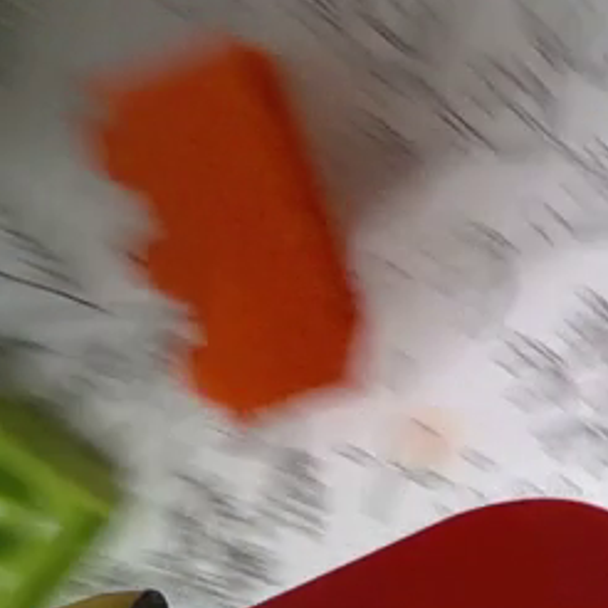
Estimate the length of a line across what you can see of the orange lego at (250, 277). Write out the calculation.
Real span ≈ 4.5 cm
Edge pixels: (170, 64), (294, 393)
Span in pixels = √((294 − 170)² + (393 − 64)²) = 352 px
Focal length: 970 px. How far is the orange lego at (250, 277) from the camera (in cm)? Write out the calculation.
Distance = focal length × real span / span in pixels = 970 × 4.5 / 352 = 12.4 cm
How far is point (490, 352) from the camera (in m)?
0.159
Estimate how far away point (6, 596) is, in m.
0.154
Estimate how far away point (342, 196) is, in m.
0.154
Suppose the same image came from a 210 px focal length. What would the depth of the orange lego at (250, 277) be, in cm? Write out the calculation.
Distance = focal length × real span / span in pixels = 210 × 4.5 / 352 = 2.7 cm
